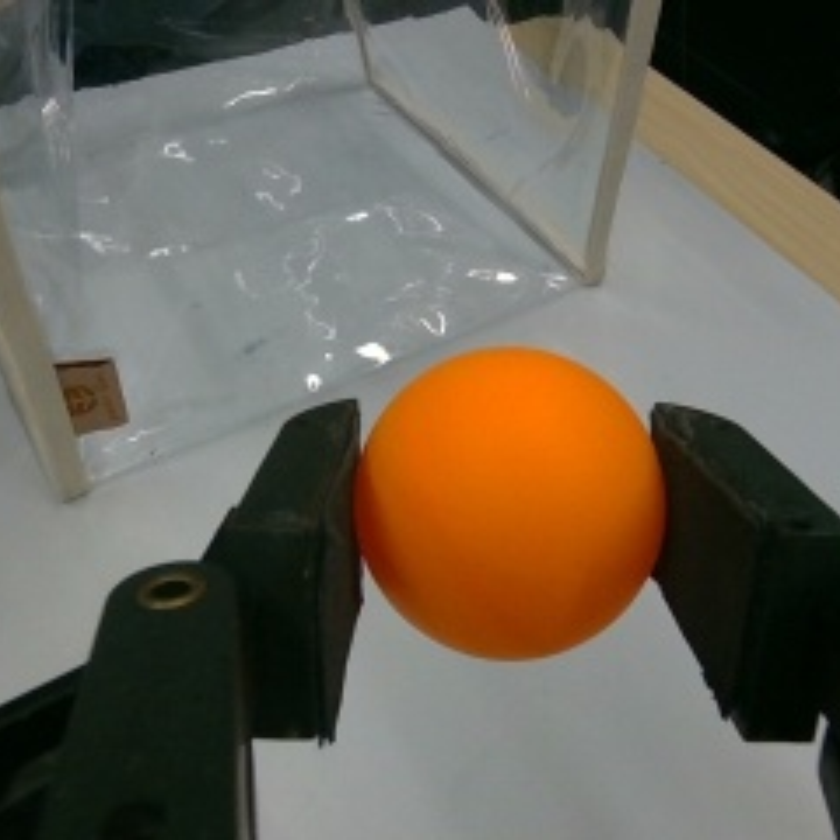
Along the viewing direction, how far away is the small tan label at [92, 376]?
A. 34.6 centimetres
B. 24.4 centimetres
B. 24.4 centimetres

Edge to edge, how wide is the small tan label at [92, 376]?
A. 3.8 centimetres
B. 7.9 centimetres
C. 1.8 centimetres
C. 1.8 centimetres

